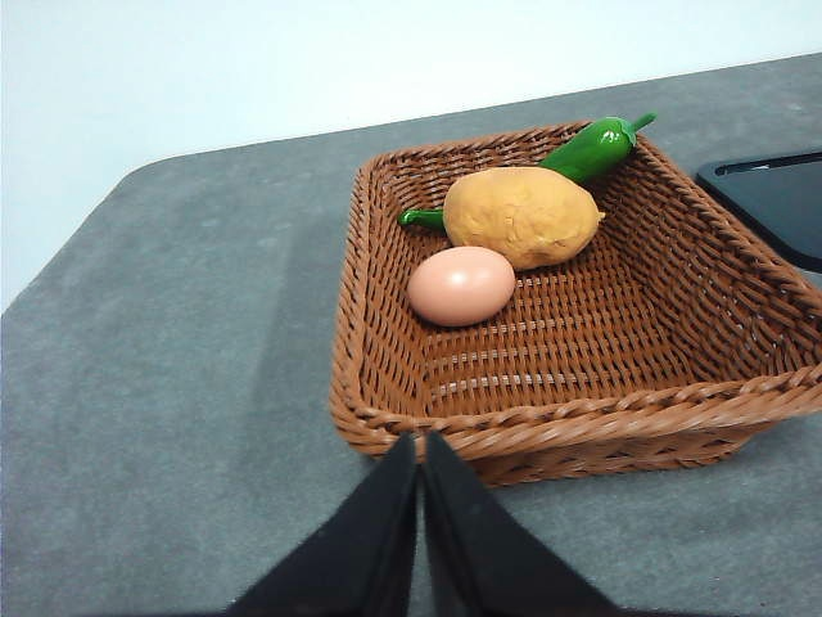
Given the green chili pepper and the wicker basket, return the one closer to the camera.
wicker basket

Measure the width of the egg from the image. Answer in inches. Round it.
2

